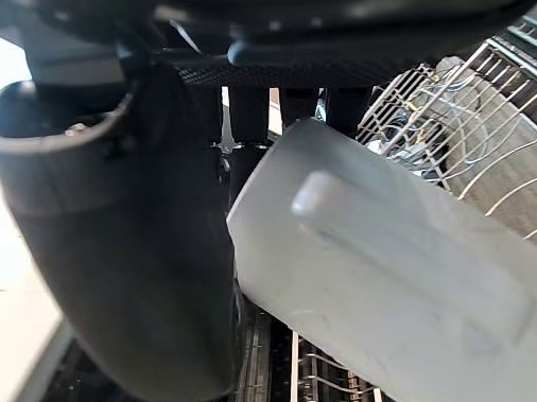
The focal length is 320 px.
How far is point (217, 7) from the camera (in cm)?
5.3
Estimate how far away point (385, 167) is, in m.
0.09
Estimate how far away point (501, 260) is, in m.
0.08
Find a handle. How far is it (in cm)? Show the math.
Position in the image: (397, 254)
Edge pixels: (362, 377), (465, 204)
Size in pixels = sqrt((465 - 362)^2 + (377 - 204)^2) = 201 px
Real size: about 5.2 cm
Depth = focal length * real size / size in pixels = 320 * 5.2 / 201 = 8.3 cm
